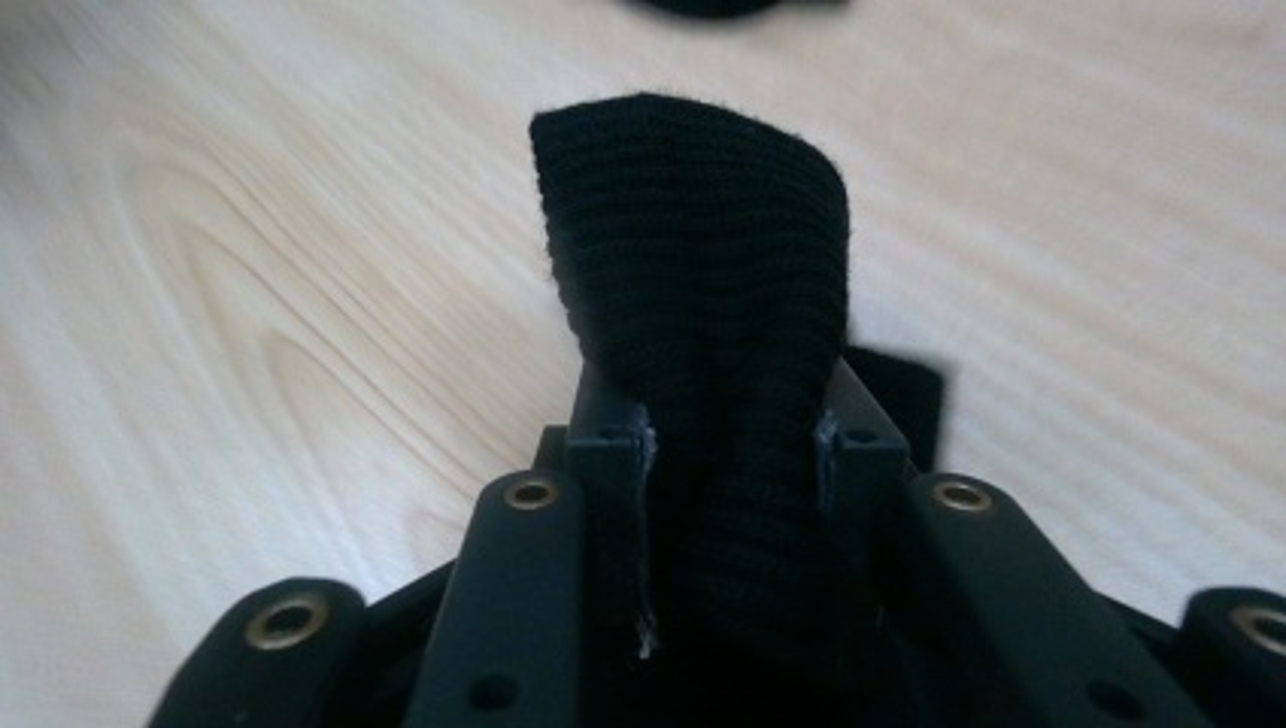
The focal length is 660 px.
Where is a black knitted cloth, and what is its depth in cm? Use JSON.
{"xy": [693, 201], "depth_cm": 8.8}
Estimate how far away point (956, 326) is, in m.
0.14
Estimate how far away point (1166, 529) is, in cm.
11.3
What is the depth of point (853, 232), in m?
0.15
